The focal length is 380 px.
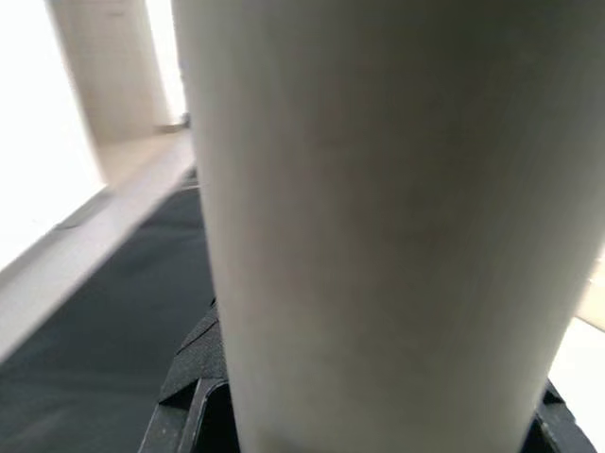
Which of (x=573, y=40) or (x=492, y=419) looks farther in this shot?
(x=492, y=419)

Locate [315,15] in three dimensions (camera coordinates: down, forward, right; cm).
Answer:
(-2.0, 3.7, 0.1)

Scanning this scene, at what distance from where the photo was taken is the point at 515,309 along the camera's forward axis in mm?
49

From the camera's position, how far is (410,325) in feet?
0.16

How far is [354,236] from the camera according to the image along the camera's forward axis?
4.4 cm

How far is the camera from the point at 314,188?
43 mm

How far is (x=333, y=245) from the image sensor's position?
4.5cm

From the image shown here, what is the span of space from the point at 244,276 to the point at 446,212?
27 mm

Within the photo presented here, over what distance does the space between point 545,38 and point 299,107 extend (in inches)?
0.97

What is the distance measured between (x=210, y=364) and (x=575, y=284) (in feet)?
0.18

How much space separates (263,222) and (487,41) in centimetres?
3.0

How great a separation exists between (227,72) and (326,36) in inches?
0.46

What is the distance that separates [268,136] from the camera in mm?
42

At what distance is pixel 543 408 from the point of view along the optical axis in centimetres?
6.3

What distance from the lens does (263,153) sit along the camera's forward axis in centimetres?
4.3

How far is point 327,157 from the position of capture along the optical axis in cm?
4.1

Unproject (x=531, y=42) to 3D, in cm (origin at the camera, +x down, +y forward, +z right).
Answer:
(-1.7, 3.6, 2.2)

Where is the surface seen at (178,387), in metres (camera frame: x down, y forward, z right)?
(0.027, 0.062, -0.020)
